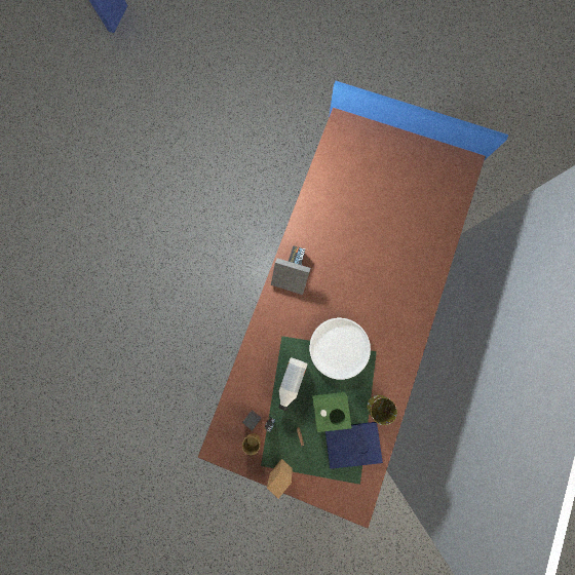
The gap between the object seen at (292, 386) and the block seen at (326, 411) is 2.0 inches.
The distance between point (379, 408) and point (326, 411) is 7.7 inches.
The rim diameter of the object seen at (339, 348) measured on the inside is 7.8 inches.
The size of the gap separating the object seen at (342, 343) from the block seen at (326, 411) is 1.8 inches.
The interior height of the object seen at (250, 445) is 2.2 inches.
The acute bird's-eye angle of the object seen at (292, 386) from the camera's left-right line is 71°.
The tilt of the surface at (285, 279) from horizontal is 47°.
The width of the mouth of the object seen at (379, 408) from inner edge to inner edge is 3.2 inches.
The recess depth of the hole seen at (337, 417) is 1.7 inches.
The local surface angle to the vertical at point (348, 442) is 90°.
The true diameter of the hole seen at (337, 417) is 2.0 inches.
